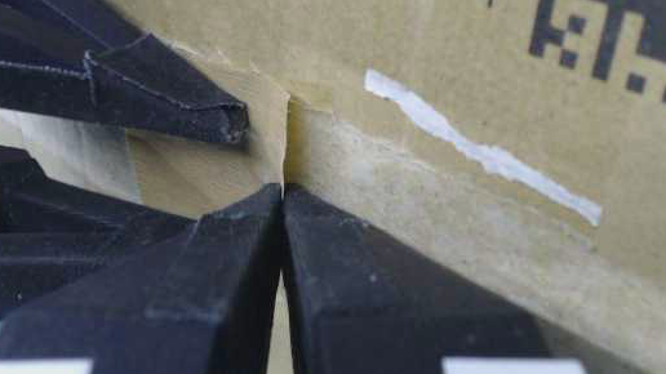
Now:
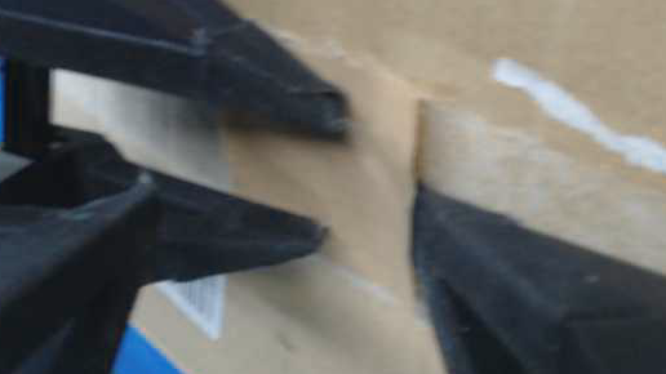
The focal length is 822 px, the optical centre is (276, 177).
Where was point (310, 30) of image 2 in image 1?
[201, 40]
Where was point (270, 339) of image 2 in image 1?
hidden
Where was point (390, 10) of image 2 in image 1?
[270, 22]
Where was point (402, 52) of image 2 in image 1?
[282, 62]
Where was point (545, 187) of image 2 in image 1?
[414, 195]
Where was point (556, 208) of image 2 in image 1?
[426, 215]
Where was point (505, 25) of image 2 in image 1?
[370, 36]
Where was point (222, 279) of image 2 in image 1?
hidden
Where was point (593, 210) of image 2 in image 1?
[457, 217]
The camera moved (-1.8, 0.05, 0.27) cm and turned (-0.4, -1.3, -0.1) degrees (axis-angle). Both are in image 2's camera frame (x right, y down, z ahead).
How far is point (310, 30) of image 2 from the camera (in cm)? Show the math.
Match in image 1: (201, 40)
Lens distortion: small
Without the rotation = (201, 40) rotated by (0.4, 1.3, 0.1) degrees = (220, 34)
Parallax in x = 220 − 310 = -90 px
Pixels from centre = 220 − 276 = -56 px
Depth = (focal length × move right − pixels from centre × move ahead) ÷ parallax = (822 × (-1.8) − (-56) × 0.27) ÷ (-90) = (-1479.6 − (-15.12)) ÷ (-90) = -1464.48 ÷ (-90) = 16.3 cm
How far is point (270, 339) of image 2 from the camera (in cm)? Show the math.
Match in image 1: hidden, so can't triangulate
Estimated depth ≈ 21.3 cm
